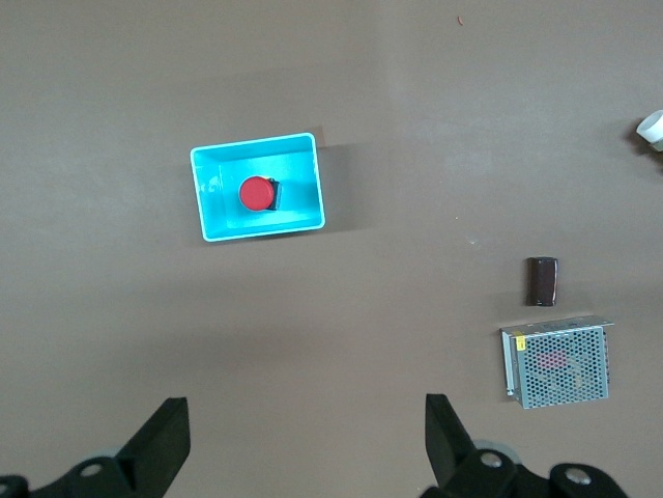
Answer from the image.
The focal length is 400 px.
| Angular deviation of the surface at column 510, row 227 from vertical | 90 deg |
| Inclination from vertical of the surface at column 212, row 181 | 6 deg |
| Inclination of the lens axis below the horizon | 83 deg |
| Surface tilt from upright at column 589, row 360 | 89 deg |
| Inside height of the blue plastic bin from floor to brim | 69 mm |
